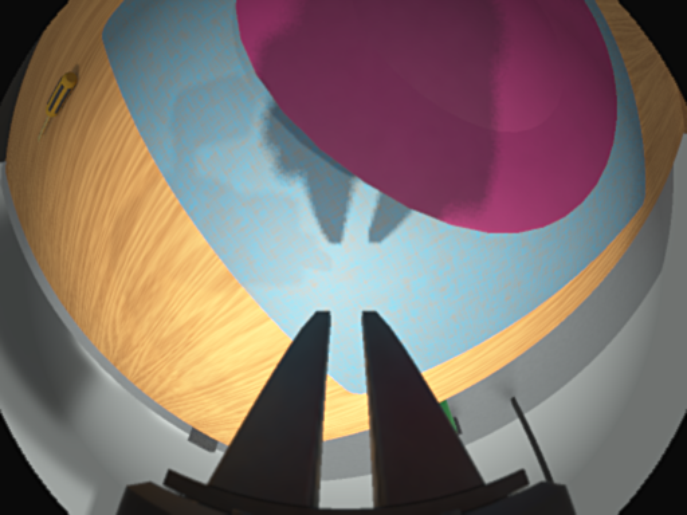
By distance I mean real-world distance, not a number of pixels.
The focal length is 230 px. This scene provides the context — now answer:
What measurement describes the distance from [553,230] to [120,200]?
1.095 feet

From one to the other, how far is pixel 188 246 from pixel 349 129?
0.124 metres

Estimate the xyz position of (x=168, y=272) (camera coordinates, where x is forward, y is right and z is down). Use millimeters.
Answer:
(141, -132, 12)

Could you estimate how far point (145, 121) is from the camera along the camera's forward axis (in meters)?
0.094

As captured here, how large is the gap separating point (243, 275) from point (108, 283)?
17.1 cm

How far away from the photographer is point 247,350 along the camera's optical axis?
17.3 cm

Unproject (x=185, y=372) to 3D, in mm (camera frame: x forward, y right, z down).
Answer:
(195, -174, 127)

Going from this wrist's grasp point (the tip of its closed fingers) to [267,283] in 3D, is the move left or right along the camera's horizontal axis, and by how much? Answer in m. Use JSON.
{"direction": "left", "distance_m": 0.050}

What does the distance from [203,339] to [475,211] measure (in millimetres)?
222

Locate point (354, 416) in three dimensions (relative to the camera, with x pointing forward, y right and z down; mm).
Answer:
(222, 13, 180)

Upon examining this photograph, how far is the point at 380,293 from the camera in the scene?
14.8 cm

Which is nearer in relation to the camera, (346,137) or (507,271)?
(346,137)

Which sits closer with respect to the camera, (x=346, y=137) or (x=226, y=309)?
(x=346, y=137)

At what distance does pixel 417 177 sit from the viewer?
0.099 metres

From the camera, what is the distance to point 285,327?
161 mm

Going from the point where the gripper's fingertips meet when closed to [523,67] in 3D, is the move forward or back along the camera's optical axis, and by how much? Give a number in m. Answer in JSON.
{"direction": "back", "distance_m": 0.024}

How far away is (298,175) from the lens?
11.7 centimetres

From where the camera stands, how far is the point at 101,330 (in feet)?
0.590

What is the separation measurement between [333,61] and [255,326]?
6.87 inches

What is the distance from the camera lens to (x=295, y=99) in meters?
0.081

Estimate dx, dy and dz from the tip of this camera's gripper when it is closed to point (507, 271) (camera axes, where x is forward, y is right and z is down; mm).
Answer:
(41, 121, -16)

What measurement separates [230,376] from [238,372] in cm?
1.5

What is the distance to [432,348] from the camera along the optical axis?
0.173 meters

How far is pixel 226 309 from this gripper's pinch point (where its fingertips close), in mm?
102

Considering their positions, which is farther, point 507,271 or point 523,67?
point 507,271
